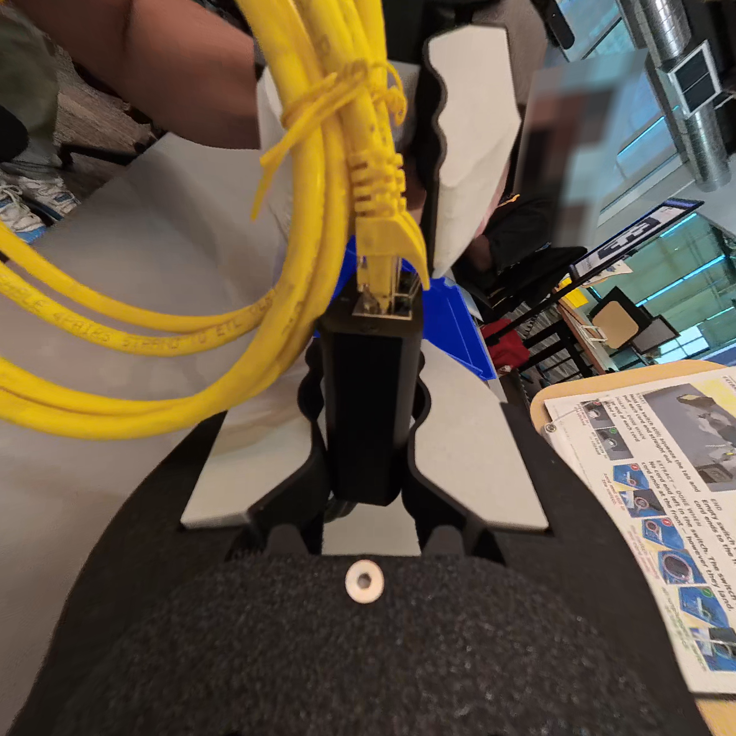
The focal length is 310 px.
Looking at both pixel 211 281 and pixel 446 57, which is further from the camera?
pixel 211 281

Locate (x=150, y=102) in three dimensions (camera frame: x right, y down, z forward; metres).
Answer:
(-0.192, -0.235, 0.273)

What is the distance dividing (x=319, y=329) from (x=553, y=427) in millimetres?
417

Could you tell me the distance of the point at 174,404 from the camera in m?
0.068

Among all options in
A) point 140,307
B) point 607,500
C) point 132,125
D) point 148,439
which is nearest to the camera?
point 148,439

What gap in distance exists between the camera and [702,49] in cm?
324.6

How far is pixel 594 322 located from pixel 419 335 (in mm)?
3141

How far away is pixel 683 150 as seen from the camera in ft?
15.040

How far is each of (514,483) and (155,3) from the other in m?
0.400

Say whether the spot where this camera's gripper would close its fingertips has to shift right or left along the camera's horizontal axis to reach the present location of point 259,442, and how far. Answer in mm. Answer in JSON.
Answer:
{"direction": "left", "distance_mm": 27}

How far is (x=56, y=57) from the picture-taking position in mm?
1349

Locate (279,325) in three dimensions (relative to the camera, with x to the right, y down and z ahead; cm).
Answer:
(-1.8, -0.8, 6.1)

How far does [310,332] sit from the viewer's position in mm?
67

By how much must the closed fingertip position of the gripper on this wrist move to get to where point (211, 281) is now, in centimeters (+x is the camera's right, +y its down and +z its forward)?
(-17.5, -8.6, 20.3)

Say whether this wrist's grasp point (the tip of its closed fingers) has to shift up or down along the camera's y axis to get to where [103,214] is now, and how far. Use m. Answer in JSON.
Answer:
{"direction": "up", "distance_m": 0.142}

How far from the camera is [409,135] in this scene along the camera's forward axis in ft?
0.434

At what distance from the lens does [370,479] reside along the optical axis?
8.8 centimetres

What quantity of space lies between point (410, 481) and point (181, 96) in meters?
0.359

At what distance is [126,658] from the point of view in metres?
0.041

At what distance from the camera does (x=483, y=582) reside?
49mm

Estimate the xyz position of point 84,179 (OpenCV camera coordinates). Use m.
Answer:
(-1.033, -0.686, 1.127)

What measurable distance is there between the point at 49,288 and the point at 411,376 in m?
0.304

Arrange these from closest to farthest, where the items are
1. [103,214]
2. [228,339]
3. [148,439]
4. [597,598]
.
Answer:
[597,598] < [228,339] < [148,439] < [103,214]

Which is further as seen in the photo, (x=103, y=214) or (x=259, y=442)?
(x=103, y=214)

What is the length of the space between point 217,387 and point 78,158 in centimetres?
168.7

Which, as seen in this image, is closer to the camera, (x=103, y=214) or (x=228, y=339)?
(x=228, y=339)

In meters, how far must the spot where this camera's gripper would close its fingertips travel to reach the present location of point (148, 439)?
0.195
